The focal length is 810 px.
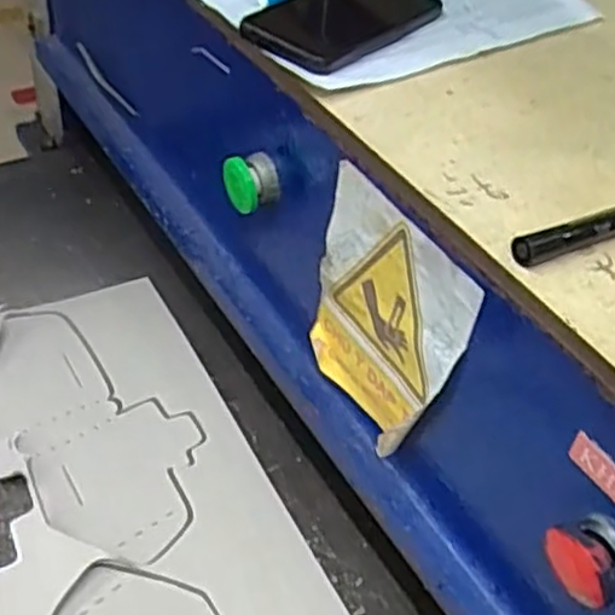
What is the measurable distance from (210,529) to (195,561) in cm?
2.9

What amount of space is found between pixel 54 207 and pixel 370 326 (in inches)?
21.40

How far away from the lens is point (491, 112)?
0.536m

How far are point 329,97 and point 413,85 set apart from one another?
6.4cm

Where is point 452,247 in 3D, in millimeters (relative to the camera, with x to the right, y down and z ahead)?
(74, -31, 414)

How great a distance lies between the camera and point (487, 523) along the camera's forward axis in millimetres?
469

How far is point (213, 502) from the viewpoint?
2.166 feet

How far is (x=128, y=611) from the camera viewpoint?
0.594 metres

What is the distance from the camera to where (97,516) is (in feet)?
2.109

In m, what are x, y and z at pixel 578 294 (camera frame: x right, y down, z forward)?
(0.136, -0.007, 0.407)

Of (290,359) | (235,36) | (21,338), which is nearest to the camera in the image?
(235,36)

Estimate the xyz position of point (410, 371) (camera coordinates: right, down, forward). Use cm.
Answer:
(6.2, 3.8, 48.7)

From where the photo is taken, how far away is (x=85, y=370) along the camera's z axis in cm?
73.9

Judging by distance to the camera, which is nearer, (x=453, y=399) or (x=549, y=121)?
(x=453, y=399)

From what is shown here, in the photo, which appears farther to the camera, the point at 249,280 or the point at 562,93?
the point at 249,280

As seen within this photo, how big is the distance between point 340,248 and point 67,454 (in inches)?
12.83

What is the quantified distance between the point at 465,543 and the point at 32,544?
32.6 centimetres

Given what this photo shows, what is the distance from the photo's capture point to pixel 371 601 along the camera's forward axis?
620 mm

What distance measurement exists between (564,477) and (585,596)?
5.4 cm

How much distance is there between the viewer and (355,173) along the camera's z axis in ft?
1.551

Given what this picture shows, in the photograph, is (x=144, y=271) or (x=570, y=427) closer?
(x=570, y=427)

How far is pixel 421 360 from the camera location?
46.8cm

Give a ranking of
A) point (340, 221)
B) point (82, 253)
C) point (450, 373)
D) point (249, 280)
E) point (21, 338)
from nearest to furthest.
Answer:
point (450, 373), point (340, 221), point (249, 280), point (21, 338), point (82, 253)
